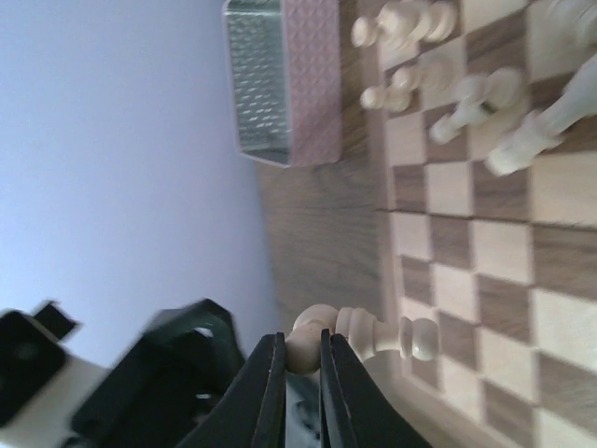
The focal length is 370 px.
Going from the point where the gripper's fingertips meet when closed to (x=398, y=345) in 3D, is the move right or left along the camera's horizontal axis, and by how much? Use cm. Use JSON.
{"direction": "right", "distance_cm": 3.0}

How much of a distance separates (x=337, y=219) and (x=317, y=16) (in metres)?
0.182

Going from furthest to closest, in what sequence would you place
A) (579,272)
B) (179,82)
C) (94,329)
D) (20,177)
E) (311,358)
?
(179,82), (94,329), (20,177), (579,272), (311,358)

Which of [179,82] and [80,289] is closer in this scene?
[80,289]

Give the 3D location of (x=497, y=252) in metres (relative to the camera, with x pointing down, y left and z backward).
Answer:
(0.014, -0.098, -0.175)

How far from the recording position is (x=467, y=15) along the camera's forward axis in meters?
0.168

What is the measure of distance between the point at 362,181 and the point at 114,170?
16.65 inches

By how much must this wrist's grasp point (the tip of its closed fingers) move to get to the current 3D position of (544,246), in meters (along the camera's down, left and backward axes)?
(-0.025, -0.104, -0.059)

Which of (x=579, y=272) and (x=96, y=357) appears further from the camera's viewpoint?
(x=96, y=357)

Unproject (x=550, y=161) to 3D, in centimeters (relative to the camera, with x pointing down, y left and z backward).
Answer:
(-2.5, -10.2, -14.5)

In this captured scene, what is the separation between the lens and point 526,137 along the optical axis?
145 millimetres

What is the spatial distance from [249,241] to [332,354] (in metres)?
0.580

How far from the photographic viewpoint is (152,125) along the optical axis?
1.908 feet

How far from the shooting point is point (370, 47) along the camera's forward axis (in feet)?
0.772

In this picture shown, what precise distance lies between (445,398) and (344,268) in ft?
0.530

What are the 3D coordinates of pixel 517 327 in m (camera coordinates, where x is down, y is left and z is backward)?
(0.050, -0.106, -0.173)

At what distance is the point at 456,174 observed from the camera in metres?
0.189

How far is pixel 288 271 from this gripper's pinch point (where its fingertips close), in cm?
43.0

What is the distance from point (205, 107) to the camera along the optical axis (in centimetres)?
61.3

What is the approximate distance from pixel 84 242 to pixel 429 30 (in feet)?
1.814

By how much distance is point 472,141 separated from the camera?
0.177 metres

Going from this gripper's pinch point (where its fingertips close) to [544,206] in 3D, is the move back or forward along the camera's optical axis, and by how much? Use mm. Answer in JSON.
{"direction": "forward", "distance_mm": 56}

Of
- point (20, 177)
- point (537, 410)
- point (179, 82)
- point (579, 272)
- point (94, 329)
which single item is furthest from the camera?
point (179, 82)

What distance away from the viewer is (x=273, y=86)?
456mm

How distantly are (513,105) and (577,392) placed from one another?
0.125 meters

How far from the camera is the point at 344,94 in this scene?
31.6cm
